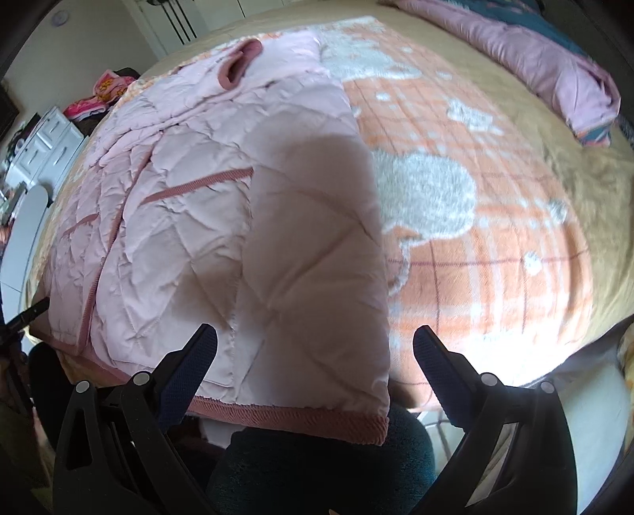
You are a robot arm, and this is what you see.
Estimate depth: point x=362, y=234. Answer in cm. About 13.2 cm.
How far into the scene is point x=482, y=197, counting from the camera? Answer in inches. Depth: 6.0 in.
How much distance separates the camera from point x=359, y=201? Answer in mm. 141 mm.
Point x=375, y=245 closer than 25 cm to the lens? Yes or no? Yes.
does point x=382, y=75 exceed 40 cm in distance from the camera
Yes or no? No.
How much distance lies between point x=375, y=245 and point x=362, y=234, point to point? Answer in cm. Around 1.0 cm, point to point.
